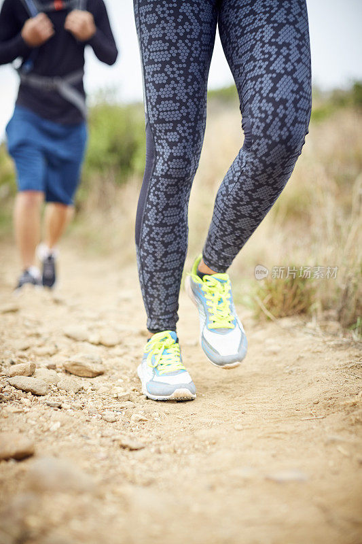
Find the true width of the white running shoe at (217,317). 7.8 cm
